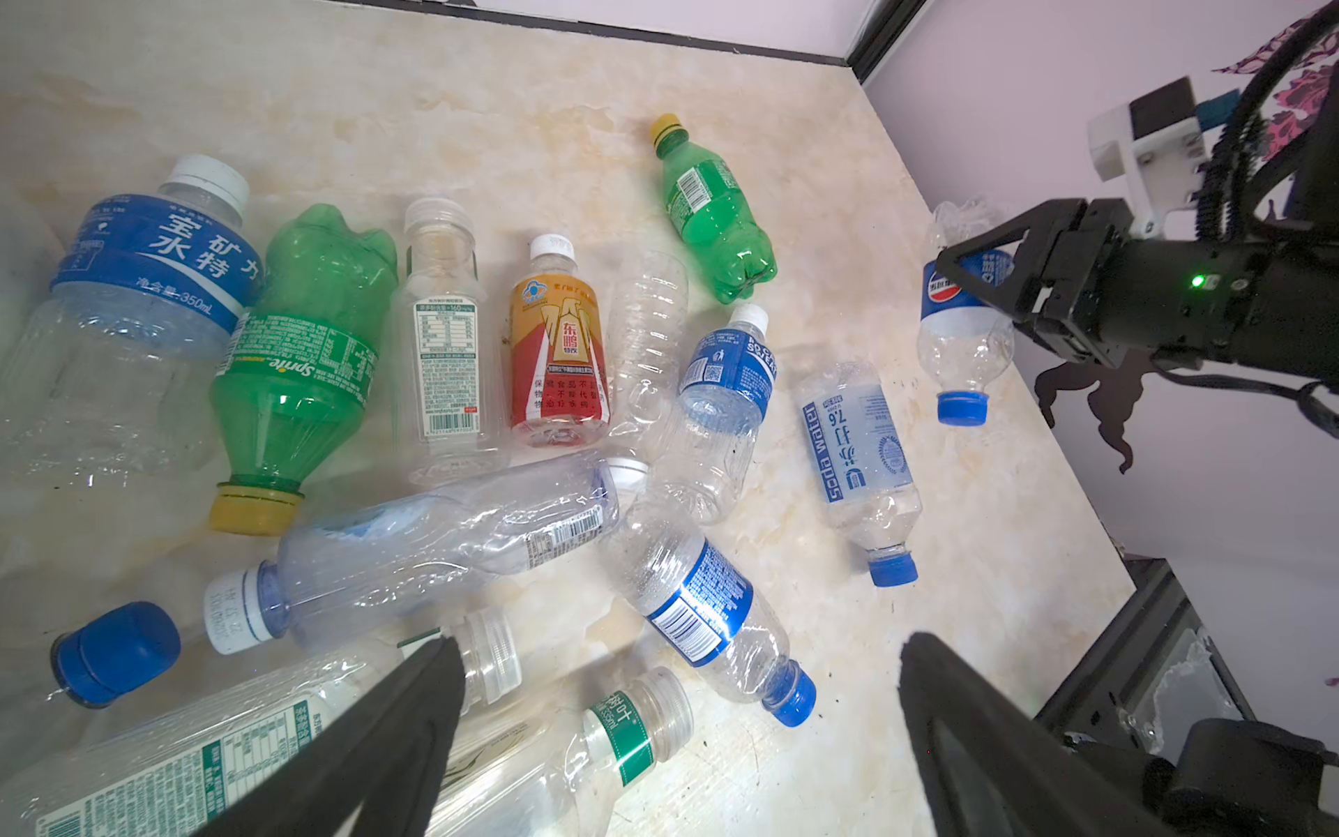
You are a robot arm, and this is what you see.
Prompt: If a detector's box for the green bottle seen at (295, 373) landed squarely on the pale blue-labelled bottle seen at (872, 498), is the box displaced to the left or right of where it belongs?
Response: right

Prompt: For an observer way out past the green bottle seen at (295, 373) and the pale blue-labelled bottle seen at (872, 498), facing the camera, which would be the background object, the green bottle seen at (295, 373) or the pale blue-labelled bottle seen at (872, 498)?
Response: the green bottle

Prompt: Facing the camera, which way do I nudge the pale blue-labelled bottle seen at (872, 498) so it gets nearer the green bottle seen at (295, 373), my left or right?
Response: right

